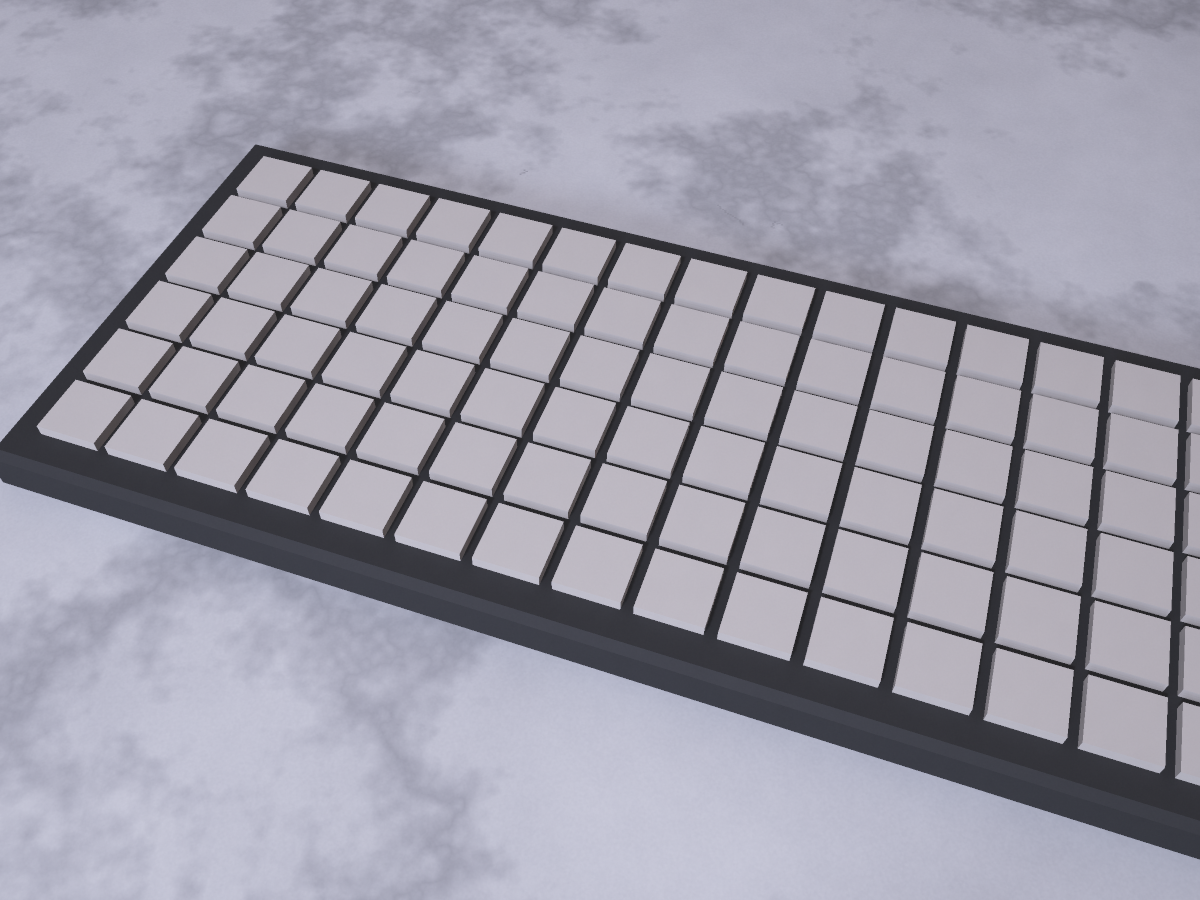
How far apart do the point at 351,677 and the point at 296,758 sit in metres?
0.02

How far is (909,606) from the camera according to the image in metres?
0.26

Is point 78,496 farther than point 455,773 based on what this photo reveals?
Yes

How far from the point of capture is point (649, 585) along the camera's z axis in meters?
0.25

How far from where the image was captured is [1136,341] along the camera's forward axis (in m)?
0.33

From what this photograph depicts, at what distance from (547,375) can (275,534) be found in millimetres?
77

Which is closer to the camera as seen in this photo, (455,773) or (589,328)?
(455,773)

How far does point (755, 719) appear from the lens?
0.824 ft

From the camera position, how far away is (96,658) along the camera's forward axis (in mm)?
260

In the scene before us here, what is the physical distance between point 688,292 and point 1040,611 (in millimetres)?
122

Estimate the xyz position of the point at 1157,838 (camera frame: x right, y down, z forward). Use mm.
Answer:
(112, 78, 233)

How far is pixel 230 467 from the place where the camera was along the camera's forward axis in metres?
0.27

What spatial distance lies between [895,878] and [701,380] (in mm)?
124

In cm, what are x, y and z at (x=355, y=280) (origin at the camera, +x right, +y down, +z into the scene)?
(-6.6, -4.6, 31.3)

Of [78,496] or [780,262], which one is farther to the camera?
[780,262]

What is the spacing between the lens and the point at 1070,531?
265 millimetres

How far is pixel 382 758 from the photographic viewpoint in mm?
247
